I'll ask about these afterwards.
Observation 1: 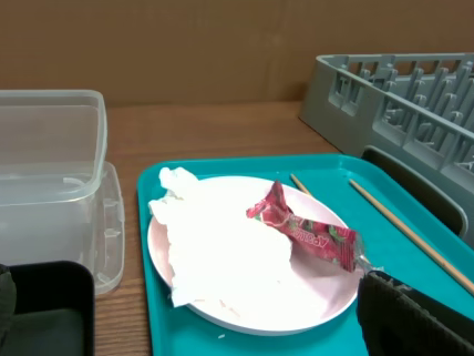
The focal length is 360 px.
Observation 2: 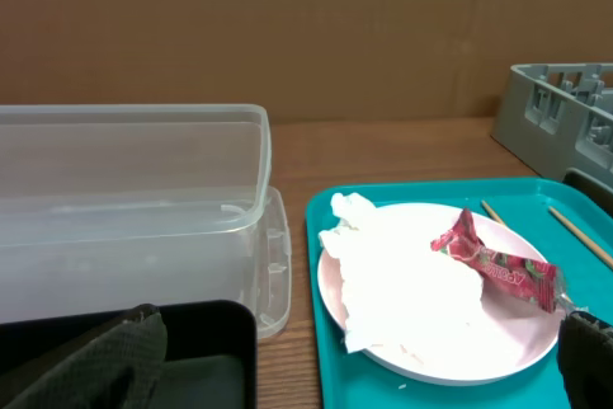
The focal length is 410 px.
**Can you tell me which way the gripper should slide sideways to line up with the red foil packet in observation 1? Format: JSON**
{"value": "right"}

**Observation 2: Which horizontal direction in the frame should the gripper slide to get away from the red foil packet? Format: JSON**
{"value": "left"}

